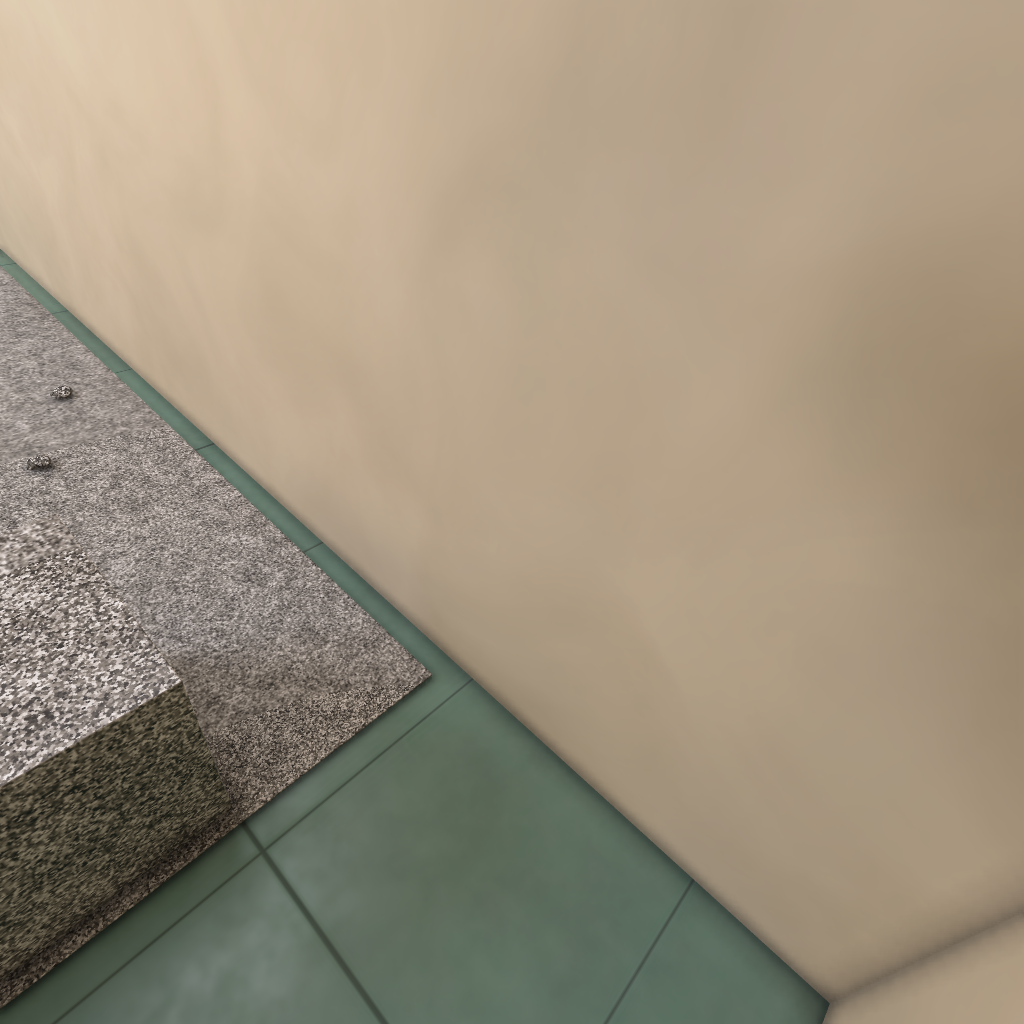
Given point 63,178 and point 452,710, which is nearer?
point 452,710

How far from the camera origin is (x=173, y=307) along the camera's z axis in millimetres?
1277

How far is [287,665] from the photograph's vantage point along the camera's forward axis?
3.345 ft

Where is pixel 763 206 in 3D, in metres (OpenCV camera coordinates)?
(0.183, -0.222, 0.436)

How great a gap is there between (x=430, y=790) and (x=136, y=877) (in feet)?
1.256

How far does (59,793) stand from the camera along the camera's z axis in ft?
1.946

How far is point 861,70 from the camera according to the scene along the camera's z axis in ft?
1.208

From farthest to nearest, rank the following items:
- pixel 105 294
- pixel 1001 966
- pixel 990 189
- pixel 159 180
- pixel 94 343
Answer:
pixel 94 343, pixel 105 294, pixel 159 180, pixel 1001 966, pixel 990 189

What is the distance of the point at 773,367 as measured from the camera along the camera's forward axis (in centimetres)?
47.9

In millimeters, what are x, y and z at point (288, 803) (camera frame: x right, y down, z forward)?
(-321, 419, 862)

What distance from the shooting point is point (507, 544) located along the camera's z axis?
2.695 feet

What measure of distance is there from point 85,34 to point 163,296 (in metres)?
0.442

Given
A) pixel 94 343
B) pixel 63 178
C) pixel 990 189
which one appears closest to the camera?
pixel 990 189

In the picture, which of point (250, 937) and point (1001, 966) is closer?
point (1001, 966)

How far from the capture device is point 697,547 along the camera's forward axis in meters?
0.605

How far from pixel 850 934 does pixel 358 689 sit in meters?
0.742

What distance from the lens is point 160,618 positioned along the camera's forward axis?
105.7 cm

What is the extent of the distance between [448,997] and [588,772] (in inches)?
13.25

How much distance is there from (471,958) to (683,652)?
0.475 m

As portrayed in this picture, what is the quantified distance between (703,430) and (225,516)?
1.067 meters

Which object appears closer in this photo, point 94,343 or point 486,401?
point 486,401

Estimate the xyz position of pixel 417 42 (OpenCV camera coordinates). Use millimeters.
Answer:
(-91, -454, 579)

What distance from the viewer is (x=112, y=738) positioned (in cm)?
60.7
